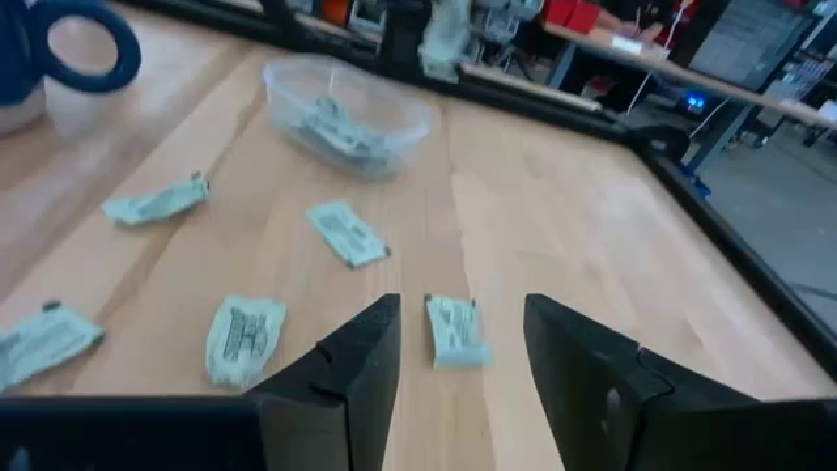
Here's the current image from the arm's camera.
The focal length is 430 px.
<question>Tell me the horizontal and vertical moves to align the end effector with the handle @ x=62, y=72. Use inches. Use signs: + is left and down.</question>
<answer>(10.2, -2.4)</answer>
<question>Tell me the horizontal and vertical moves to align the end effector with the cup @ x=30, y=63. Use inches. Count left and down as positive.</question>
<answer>(10.3, -2.6)</answer>
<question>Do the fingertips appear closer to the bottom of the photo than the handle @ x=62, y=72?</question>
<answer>yes</answer>
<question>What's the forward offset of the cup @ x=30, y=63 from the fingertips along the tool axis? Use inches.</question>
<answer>7.8</answer>
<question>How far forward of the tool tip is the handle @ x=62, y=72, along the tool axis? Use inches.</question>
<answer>8.5</answer>
